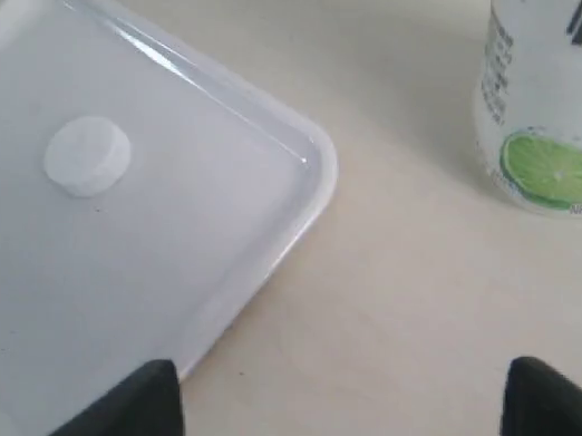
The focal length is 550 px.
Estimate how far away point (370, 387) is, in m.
0.194
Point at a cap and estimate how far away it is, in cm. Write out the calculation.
Pixel: (88, 155)
Edge pixels: (57, 185), (117, 125)
Span in the image = √((117 - 57)² + (185 - 125)²) = 85 px
Actual span ≈ 4.0 cm
Depth = focal length · actual span / span in the image = 550 · 4.0 / 85 = 25.9 cm
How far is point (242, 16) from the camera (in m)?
0.282
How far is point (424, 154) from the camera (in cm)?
22.3
